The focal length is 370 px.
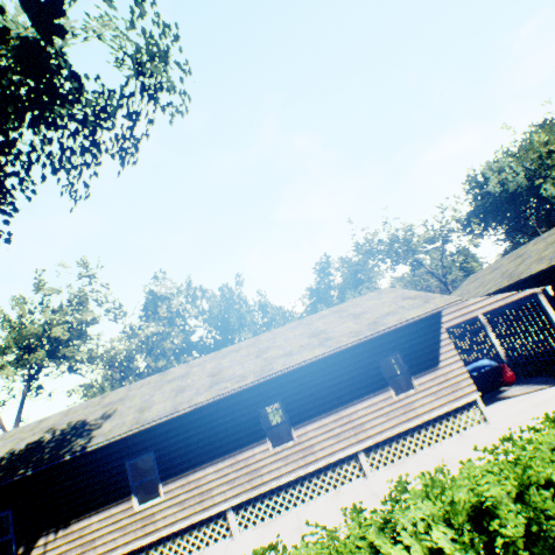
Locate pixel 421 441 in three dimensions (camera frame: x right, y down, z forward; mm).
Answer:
(5849, 6602, 15851)

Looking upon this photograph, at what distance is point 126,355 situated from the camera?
5700 centimetres

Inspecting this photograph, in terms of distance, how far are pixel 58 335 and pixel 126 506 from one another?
17.1m

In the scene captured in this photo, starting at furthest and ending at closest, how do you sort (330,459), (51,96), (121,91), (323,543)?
1. (330,459)
2. (51,96)
3. (121,91)
4. (323,543)

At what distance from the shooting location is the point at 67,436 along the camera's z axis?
1467cm

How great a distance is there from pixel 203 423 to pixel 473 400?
33.8 ft

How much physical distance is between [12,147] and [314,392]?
42.4 feet

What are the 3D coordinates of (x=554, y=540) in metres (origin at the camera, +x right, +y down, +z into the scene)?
(3.03, 2.86, 4.38)

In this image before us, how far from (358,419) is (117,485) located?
8.94 metres

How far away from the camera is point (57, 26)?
5566 millimetres

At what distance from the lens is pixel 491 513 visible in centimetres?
432

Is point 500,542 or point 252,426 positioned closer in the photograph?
point 500,542

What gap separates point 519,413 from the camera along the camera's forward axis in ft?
47.0

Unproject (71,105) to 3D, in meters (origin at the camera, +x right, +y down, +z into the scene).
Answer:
(-6.16, -5.16, 10.71)

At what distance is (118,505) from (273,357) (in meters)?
7.34

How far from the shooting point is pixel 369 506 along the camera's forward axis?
37.8 feet

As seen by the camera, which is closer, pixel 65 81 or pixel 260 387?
pixel 65 81

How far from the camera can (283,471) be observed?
13953mm

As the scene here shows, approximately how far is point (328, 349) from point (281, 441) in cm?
1203

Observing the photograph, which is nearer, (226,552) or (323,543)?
(323,543)

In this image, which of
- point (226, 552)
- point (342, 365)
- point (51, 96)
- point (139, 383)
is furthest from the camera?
point (139, 383)

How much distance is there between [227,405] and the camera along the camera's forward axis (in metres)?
14.5

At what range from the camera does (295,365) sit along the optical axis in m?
13.7
